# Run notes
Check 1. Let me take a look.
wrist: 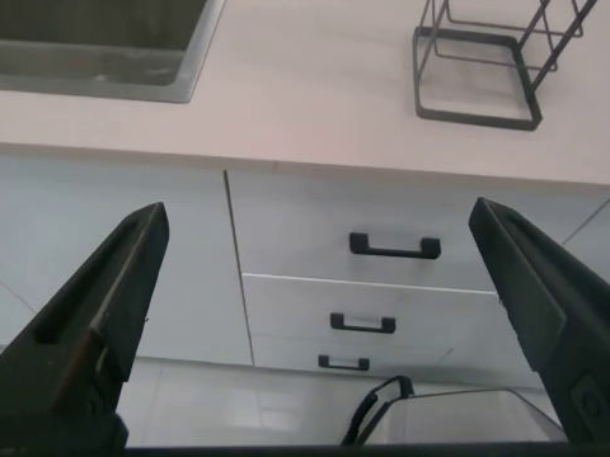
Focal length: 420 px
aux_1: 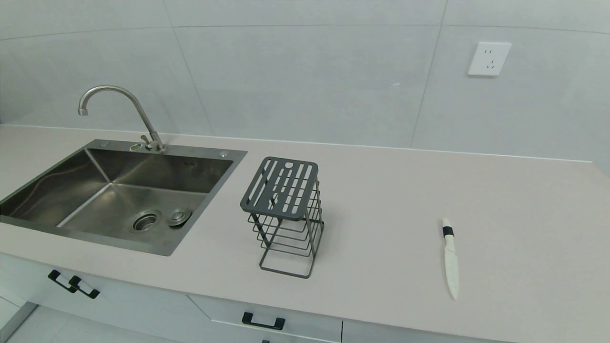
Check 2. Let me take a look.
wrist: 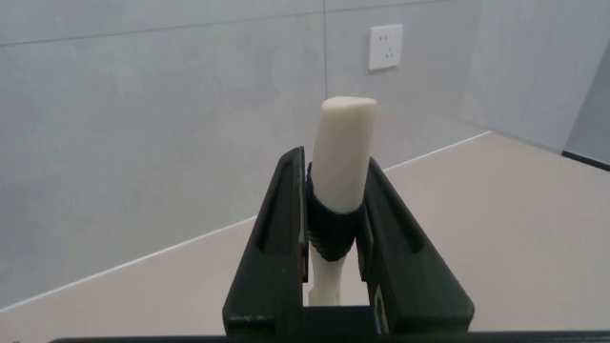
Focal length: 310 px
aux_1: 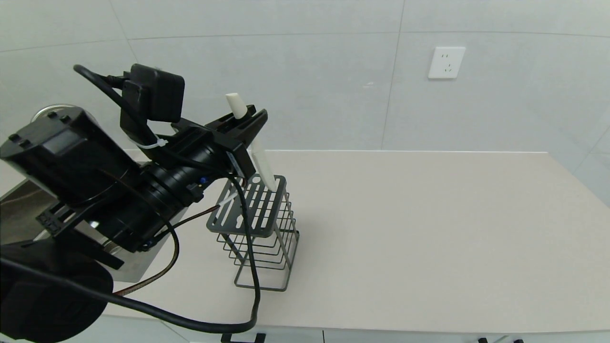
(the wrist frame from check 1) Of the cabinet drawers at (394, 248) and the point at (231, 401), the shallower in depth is the cabinet drawers at (394, 248).
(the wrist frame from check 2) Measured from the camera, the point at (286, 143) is 59.2 cm away.
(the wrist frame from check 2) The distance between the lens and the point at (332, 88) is 58.7 cm.
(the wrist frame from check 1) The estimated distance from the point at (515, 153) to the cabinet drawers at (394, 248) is 16.5 cm.
